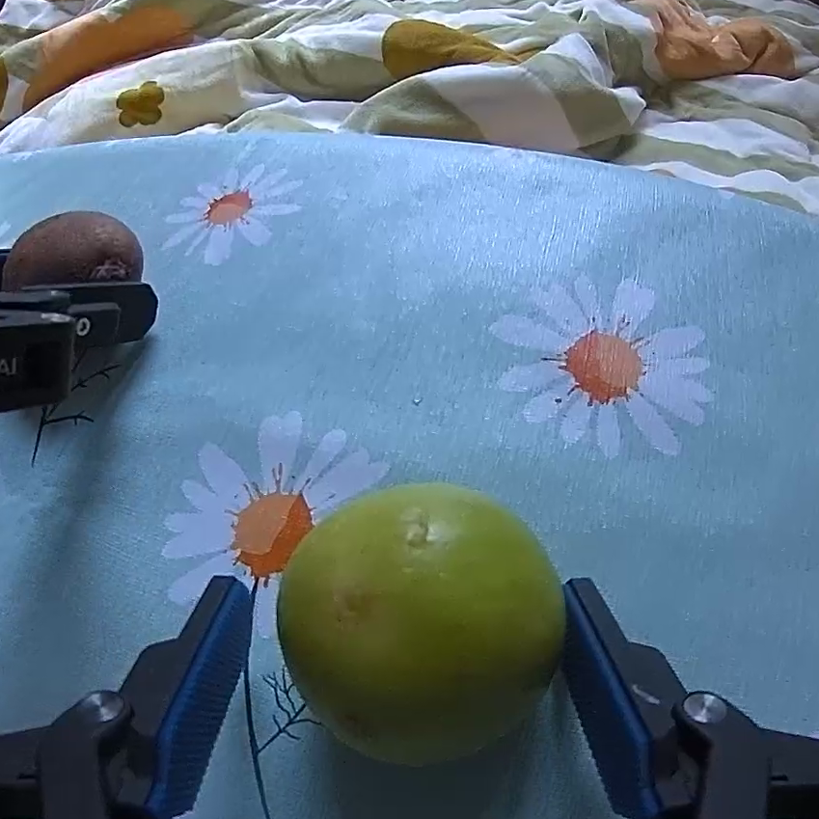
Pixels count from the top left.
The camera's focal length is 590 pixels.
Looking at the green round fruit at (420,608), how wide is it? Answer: 4.7 centimeters
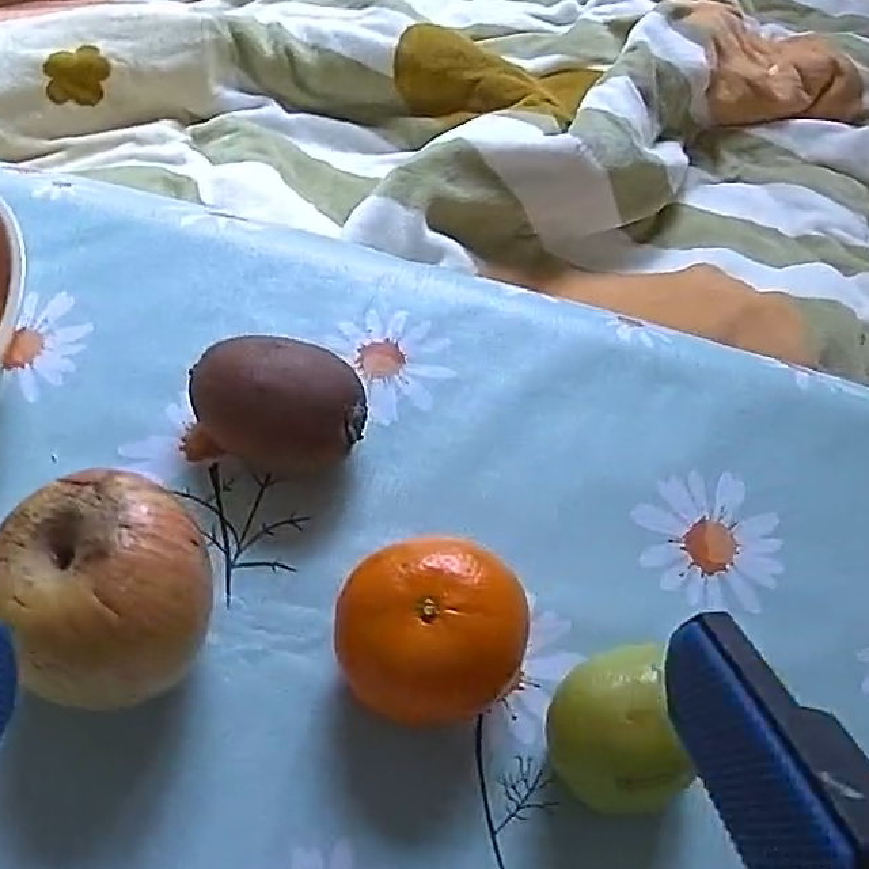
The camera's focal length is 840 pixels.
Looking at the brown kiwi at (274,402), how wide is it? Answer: 6.2 centimeters
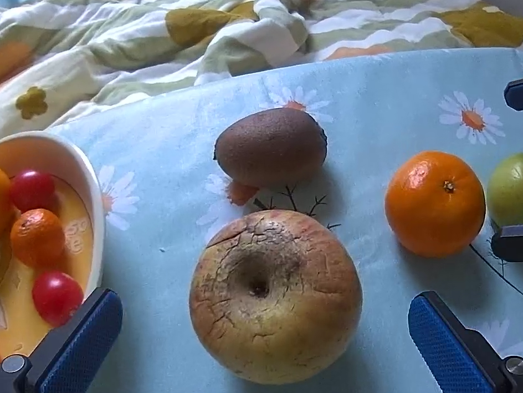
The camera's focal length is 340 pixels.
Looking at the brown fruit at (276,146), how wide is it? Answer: 4.5 centimeters
